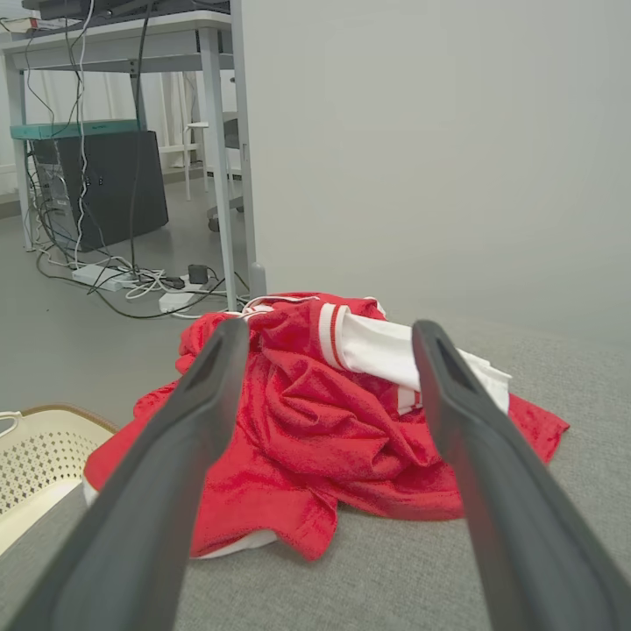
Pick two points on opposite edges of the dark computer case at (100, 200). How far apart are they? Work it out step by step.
True size ≈ 44.1 cm
Endpoints: (93, 135), (106, 244)
Apparent size = √((106 - 93)² + (244 - 135)²) = 110 px
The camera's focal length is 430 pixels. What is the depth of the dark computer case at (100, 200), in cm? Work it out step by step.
Distance = focal length · true size / apparent size = 430 · 44.1 / 110 = 172.4 cm
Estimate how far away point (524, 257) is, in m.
0.735
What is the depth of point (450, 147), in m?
0.728
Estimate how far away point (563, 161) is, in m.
0.657
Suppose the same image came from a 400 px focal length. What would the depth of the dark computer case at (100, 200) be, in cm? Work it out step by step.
Distance = focal length · true size / apparent size = 400 · 44.1 / 110 = 160.4 cm
